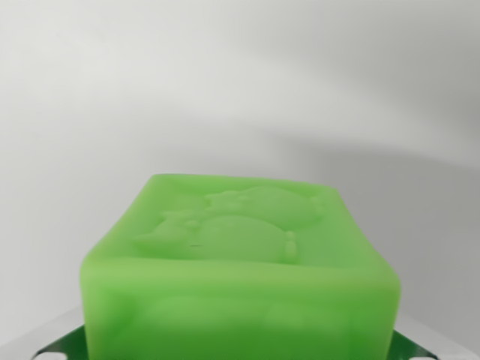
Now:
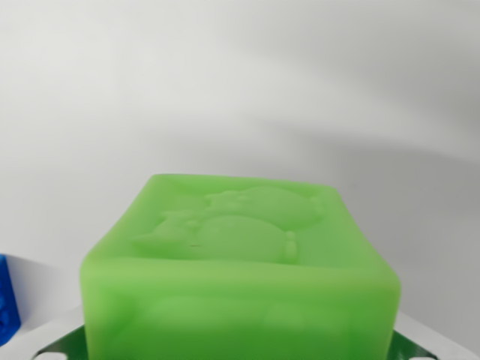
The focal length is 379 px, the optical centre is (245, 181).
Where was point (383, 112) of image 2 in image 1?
[299, 159]
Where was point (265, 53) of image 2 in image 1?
[169, 95]
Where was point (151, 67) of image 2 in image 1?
[45, 106]
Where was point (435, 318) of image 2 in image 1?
out of view
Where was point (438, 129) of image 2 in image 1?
[358, 178]
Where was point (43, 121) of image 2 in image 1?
out of view
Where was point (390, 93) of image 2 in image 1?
[305, 139]
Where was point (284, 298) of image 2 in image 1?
moved
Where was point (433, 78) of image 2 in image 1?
[351, 125]
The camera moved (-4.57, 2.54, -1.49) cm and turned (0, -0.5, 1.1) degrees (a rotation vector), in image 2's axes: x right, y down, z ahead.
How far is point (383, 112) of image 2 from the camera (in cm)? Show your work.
Match in image 1: (299, 159)
Lens distortion: small
With the camera's turn undone = (299, 159) rotated by (0, 0.5, -1.1) degrees = (302, 158)
Disparity in x = 302 − 383 = -81 px
Pixels from centre = 302 − 245 = 57 px
Depth = (focal length × move right − pixels from centre × move ahead) ÷ disparity = (379 × (-4.57) − 57 × (-1.49)) ÷ (-81) = (-1732.03 − (-84.93)) ÷ (-81) = -1647.1 ÷ (-81) = 20.3 cm
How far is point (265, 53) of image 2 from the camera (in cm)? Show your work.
Match in image 1: (169, 95)
Lens distortion: small
With the camera's turn undone = (169, 95) rotated by (0, 0.5, -1.1) degrees = (171, 97)
Disparity in x = 171 − 265 = -94 px
Pixels from centre = 171 − 245 = -74 px
Depth = (focal length × move right − pixels from centre × move ahead) ÷ disparity = (379 × (-4.57) − (-74) × (-1.49)) ÷ (-94) = (-1732.03 − 110.26) ÷ (-94) = -1842.29 ÷ (-94) = 19.6 cm
